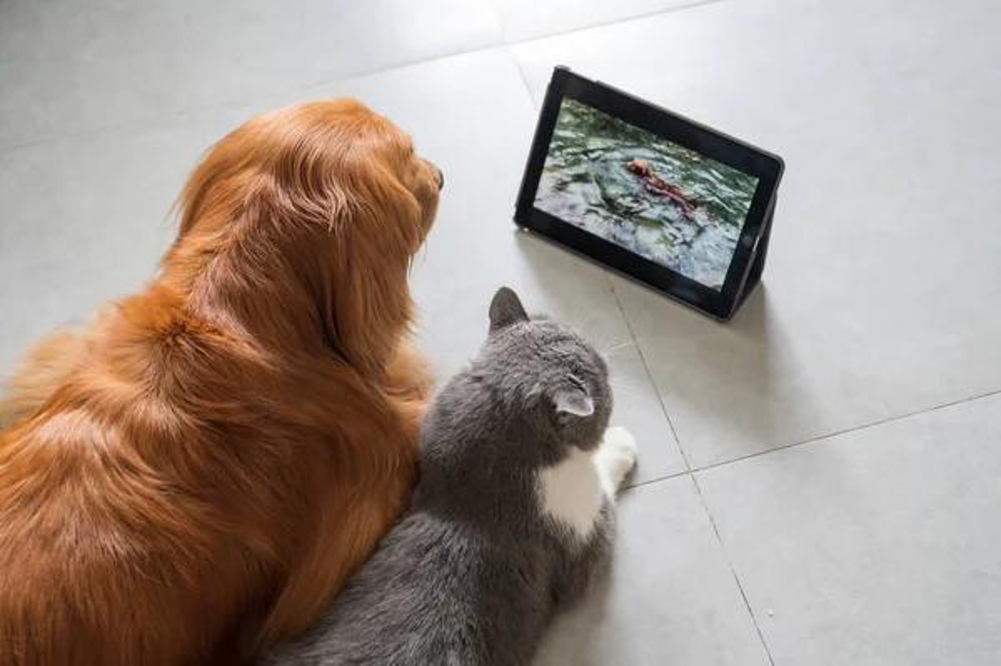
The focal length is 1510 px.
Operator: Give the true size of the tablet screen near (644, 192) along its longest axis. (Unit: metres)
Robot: 0.21
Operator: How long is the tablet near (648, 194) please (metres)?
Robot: 0.25
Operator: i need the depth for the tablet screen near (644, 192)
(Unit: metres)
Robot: 1.49
